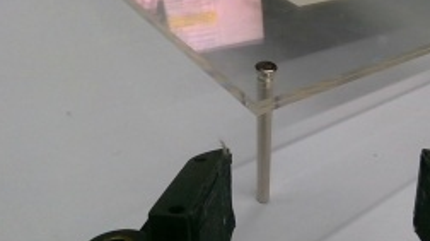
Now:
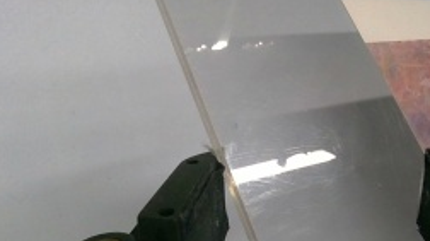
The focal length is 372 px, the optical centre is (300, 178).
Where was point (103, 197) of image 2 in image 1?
[36, 2]
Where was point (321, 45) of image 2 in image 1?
out of view
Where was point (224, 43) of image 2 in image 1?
out of view
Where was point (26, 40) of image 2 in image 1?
out of view
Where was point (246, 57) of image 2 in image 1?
out of view
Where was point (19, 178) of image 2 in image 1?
out of view
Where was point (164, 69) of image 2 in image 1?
out of view
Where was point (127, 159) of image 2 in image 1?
out of view
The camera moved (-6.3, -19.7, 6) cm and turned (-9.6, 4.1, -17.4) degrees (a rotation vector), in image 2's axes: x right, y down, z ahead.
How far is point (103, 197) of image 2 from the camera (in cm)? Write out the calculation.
Match in image 1: (36, 2)
Lens distortion: small
Without the rotation = (36, 2) rotated by (9.6, -4.1, 17.4) degrees = (46, -187)
Disparity in y = -187 - 197 = -384 px
Pixels from centre = -187 - 178 = -365 px
Depth = (focal length × move down - pixels from centre × move ahead) / disparity = (372 × (-19.7) - (-365) × 6) / (-384) = (-7328.4 - (-2190)) / (-384) = -5138.4 / (-384) = 13.4 cm
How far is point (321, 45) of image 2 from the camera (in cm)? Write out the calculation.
Match in image 1: out of view, so can't triangulate
Estimated depth ≈ 21.0 cm
